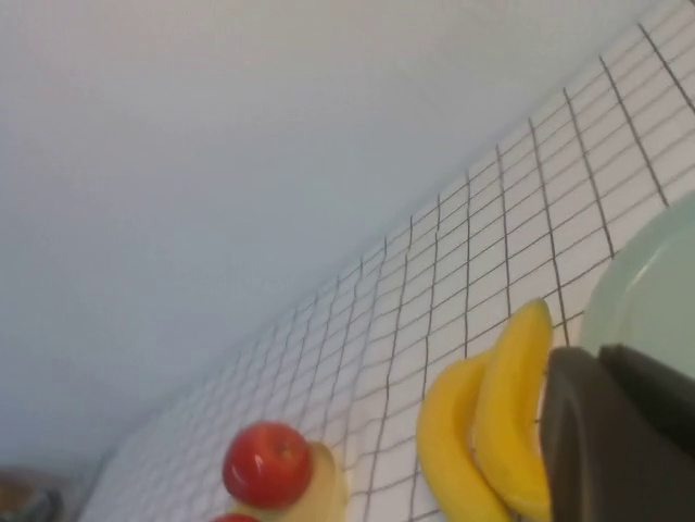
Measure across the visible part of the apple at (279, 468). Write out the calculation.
Actual span ≈ 7.9 cm
Edges: (227, 451), (309, 479)
Span in pixels = √((309 − 227)² + (479 − 451)²) = 87 px
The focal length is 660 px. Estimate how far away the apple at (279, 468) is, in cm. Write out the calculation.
Distance = focal length × actual span / span in pixels = 660 × 7.9 / 87 = 59.9 cm
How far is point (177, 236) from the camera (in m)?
0.915
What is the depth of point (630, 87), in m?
0.670
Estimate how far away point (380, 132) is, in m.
0.808
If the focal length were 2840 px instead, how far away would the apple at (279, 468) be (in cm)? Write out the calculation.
Distance = focal length × actual span / span in pixels = 2840 × 7.9 / 87 = 257.9 cm
